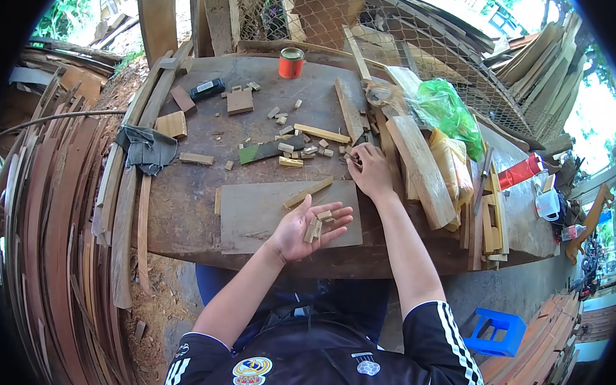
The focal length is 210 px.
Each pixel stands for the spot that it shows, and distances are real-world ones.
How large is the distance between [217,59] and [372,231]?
0.760 meters

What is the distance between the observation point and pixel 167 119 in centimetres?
47.3

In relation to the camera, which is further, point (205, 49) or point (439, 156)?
point (205, 49)

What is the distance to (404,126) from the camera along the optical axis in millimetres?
478

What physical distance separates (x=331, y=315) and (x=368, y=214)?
260 millimetres

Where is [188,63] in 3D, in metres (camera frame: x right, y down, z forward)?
(-0.420, -0.460, 0.562)

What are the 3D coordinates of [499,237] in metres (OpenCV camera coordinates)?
(0.648, 0.140, 0.489)

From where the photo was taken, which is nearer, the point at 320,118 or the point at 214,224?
the point at 214,224

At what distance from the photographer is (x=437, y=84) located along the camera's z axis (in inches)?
22.88

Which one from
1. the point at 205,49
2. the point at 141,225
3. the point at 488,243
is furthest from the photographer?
the point at 205,49

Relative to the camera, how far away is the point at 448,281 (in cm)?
116.3

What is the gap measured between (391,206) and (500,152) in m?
0.896

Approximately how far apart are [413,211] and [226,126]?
554 mm

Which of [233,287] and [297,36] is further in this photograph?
[297,36]

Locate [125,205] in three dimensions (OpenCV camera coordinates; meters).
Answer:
(-0.452, 0.024, 0.384)

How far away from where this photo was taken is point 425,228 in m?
0.522

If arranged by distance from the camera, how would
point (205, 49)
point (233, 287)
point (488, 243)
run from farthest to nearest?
point (205, 49) > point (488, 243) > point (233, 287)

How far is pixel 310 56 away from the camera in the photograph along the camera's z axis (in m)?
0.780

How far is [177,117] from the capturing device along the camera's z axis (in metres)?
0.482

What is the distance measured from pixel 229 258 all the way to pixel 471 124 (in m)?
0.891

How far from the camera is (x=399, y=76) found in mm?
690

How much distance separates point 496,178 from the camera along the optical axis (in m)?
0.584

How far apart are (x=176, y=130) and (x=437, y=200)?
68.9 cm
